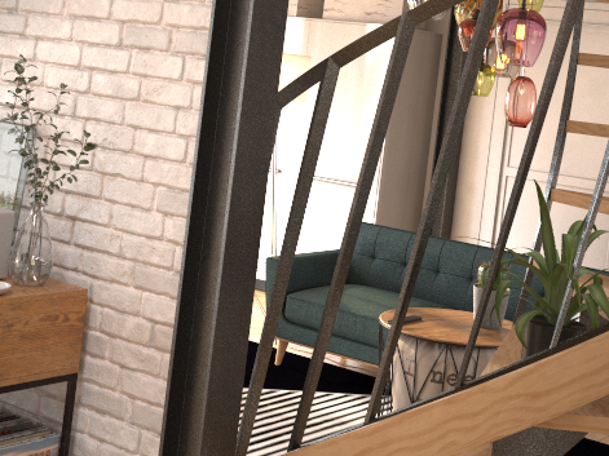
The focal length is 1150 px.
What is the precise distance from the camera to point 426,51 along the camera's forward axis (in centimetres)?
791

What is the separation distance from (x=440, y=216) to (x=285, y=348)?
200 centimetres

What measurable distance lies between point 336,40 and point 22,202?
471 cm

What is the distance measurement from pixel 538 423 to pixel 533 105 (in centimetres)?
256

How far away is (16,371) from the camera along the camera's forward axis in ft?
10.3

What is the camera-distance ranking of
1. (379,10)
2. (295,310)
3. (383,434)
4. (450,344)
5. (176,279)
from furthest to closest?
(379,10) > (295,310) > (450,344) > (176,279) > (383,434)

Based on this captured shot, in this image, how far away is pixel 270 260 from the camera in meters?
6.43

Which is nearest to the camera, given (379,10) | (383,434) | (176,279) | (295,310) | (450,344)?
(383,434)

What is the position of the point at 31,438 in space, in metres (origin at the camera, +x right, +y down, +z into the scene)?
(-0.72, 0.56, 3.28)

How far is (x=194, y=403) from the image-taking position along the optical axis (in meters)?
3.02

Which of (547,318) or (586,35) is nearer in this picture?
(547,318)

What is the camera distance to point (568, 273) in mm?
2749

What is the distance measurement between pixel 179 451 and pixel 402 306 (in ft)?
2.25

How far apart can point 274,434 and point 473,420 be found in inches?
103

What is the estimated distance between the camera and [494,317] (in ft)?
16.3

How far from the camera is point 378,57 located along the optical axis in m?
7.70

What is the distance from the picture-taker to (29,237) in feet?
10.5

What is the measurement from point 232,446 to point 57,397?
0.64m

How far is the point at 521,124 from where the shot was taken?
5090mm

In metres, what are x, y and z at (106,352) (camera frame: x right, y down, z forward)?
(-0.53, 0.33, 3.28)

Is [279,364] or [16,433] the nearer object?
[16,433]

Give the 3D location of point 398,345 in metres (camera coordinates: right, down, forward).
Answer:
(0.40, 0.49, 4.86)

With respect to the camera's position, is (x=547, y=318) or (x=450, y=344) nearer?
(x=547, y=318)
